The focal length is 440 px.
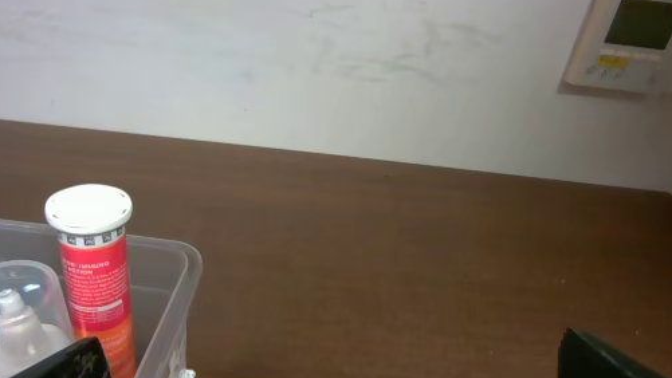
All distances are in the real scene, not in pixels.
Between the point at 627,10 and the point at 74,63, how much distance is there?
0.70 meters

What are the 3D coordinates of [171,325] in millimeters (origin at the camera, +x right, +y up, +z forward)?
(-74, -61, 190)

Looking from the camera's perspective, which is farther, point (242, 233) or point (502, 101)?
point (502, 101)

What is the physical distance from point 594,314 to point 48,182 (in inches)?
22.20

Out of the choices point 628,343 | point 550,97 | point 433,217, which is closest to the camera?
point 628,343

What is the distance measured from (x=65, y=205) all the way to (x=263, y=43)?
1.381 feet

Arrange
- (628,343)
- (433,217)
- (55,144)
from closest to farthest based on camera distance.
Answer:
(628,343), (433,217), (55,144)

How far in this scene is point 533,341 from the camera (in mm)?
354

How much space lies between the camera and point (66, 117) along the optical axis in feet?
1.93

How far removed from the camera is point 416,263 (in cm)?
42.6

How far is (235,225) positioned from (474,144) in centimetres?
36.8

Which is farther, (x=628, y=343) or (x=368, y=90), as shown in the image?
(x=368, y=90)

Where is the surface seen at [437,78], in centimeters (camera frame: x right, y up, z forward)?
(13.3, 14.5, 58.4)

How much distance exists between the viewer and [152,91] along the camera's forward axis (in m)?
0.58

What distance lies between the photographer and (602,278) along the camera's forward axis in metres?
0.45

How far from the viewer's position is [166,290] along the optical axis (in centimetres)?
24.0

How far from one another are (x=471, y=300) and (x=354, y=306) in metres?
0.11

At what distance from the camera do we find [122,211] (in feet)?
0.62

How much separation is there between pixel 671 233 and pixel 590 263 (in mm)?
174

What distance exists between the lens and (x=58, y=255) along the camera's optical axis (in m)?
0.23

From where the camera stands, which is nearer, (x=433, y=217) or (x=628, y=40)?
(x=433, y=217)

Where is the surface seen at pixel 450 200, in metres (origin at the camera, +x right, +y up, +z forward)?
(0.143, -0.015, 0.556)

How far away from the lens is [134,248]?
23.0cm
